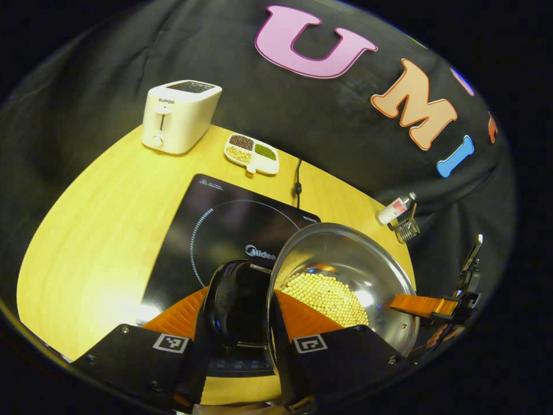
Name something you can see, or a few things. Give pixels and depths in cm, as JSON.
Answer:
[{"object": "black induction cooktop", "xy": [219, 230], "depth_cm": 23.9}, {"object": "steel pot", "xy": [368, 271], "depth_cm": 24.0}]

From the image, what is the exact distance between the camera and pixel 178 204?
280 mm

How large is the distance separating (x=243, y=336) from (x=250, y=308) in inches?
1.06

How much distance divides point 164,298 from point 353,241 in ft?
0.80

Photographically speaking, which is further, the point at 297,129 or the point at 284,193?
the point at 297,129

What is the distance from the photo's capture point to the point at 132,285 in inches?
6.27

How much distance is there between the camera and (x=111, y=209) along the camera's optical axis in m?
0.20

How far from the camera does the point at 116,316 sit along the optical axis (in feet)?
0.39

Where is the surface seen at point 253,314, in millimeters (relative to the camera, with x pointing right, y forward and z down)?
(-12, 107, 84)

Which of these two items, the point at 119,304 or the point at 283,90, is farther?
the point at 283,90

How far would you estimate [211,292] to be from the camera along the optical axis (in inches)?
4.19

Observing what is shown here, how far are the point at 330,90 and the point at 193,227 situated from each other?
523mm

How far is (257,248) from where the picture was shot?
0.25m

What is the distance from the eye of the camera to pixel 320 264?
22.6 cm

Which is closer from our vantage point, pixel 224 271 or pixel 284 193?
pixel 224 271

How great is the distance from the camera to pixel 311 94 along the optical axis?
0.42 m

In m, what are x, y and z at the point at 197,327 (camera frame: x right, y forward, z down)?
(-0.038, 0.071, 0.073)

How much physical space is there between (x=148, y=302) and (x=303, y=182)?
493 mm
